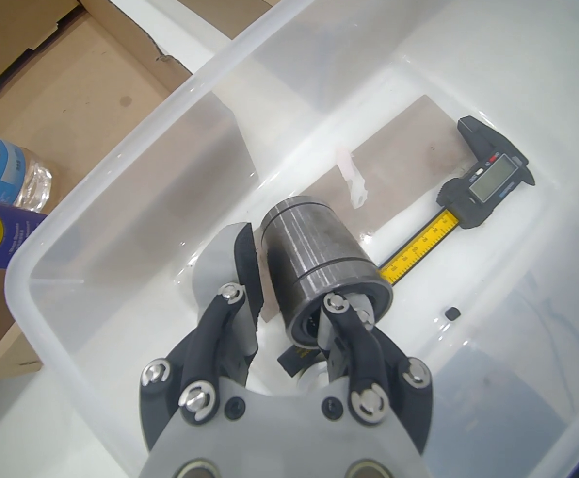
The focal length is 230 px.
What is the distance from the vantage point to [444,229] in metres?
0.16

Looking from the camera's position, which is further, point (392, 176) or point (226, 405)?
point (392, 176)

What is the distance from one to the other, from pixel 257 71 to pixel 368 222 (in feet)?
0.40

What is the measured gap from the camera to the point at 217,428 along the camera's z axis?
0.05 m

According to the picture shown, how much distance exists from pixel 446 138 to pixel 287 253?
16.7 cm

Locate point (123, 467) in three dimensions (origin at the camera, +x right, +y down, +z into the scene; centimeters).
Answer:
(-5.6, 7.6, 6.8)

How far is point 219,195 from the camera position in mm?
155

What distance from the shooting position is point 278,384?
159 millimetres

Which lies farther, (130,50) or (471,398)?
(130,50)

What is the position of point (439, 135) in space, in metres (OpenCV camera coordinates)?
(0.119, -0.083, 0.185)

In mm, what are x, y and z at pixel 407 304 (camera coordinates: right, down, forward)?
(84, 46, 164)

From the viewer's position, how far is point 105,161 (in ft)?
0.28

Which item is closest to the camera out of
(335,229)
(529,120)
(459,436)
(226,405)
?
(226,405)

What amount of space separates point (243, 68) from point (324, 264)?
3.53 inches

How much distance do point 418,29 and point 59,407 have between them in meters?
0.45

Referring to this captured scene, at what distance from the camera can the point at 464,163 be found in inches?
7.06

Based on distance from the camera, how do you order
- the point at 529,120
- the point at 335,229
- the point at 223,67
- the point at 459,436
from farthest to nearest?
the point at 529,120, the point at 459,436, the point at 335,229, the point at 223,67

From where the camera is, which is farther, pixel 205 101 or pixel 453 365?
pixel 453 365

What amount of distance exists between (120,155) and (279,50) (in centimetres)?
8.1

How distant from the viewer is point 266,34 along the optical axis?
0.303ft

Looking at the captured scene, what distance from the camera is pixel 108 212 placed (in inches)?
3.70

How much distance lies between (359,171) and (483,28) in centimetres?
19.7

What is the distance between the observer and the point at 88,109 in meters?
0.20
